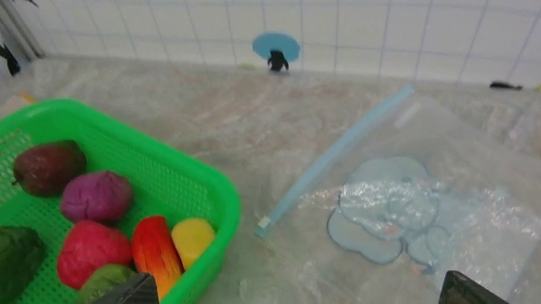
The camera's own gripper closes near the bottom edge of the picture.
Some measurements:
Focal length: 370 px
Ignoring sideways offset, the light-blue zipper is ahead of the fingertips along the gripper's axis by 34 cm.
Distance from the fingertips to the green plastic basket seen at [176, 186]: 34 cm.
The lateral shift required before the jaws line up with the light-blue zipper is 2 cm right.
